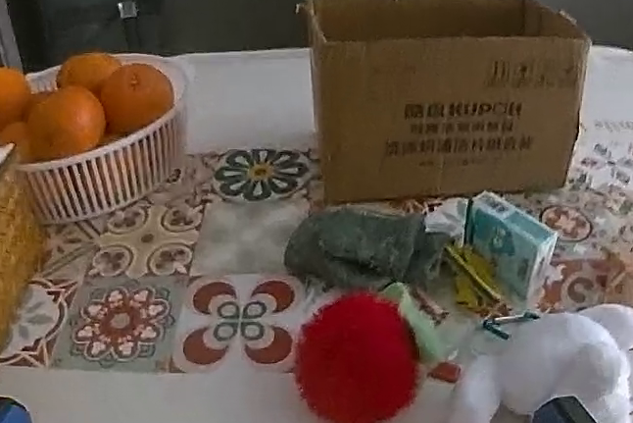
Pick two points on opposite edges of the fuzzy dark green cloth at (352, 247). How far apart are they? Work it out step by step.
True size ≈ 11.6 cm
Edges: (289, 240), (440, 259)
Size in the image = √((440 − 289)² + (259 − 240)²) = 152 px
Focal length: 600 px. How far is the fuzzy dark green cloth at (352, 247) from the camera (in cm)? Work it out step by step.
Distance from the camera = focal length × true size / size in the image = 600 × 11.6 / 152 = 45.8 cm
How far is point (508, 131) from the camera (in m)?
0.489
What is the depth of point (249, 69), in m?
0.812
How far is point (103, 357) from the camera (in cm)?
41.8
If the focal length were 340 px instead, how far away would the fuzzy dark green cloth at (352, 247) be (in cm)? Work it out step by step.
Distance from the camera = focal length × true size / size in the image = 340 × 11.6 / 152 = 25.9 cm
